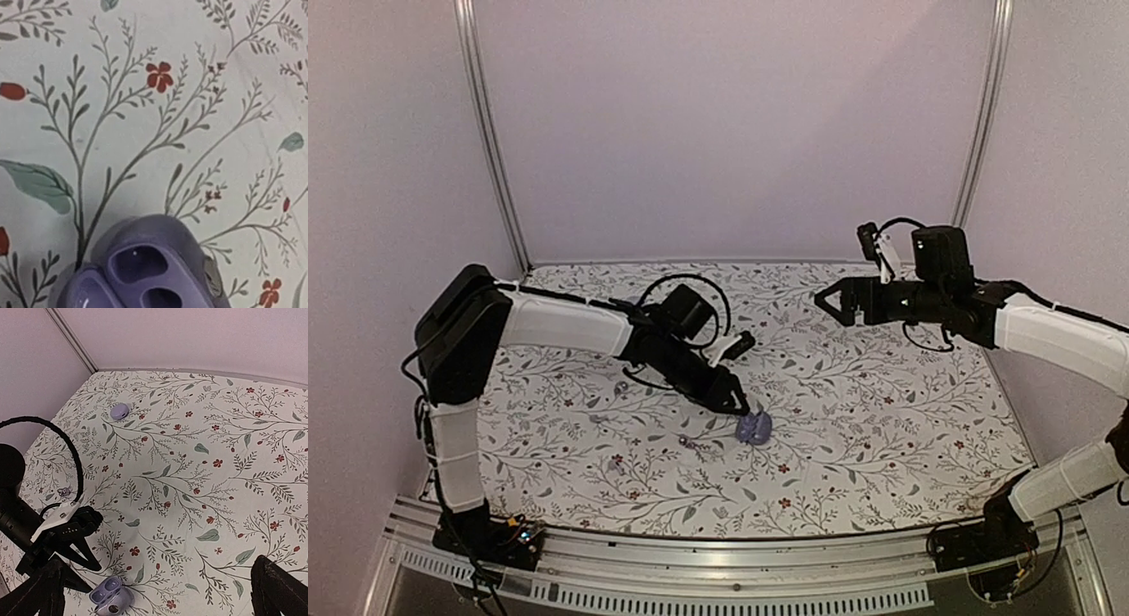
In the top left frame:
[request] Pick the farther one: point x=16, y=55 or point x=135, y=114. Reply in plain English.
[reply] Looks like point x=135, y=114.
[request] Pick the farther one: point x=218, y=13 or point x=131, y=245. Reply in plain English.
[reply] Looks like point x=218, y=13.
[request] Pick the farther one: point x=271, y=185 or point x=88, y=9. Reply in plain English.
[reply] Looks like point x=271, y=185.
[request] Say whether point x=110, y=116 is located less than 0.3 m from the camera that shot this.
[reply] Yes
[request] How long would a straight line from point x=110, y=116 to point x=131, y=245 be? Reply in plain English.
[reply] Estimated: 0.052 m.
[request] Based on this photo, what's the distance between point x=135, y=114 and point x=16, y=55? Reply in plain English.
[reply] About 0.050 m.
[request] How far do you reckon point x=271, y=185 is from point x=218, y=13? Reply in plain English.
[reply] Estimated: 0.091 m.
